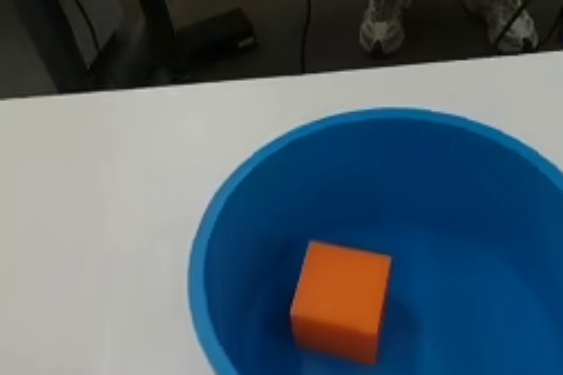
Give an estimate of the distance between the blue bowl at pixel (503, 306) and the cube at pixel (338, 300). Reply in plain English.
It's about 87 millimeters.
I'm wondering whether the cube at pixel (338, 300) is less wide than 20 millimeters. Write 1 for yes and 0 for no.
0
